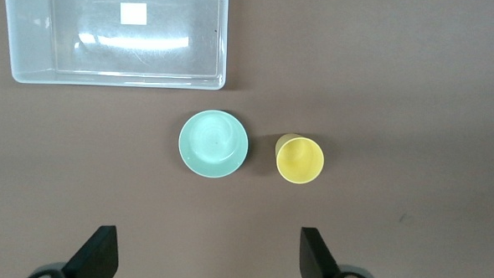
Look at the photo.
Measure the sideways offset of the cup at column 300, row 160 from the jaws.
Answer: 13.6cm to the right
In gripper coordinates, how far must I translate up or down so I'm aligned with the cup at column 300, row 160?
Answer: 3.6cm down
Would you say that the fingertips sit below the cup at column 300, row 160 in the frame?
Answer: yes
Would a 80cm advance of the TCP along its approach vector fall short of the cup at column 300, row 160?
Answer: no
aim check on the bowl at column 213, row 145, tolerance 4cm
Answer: yes
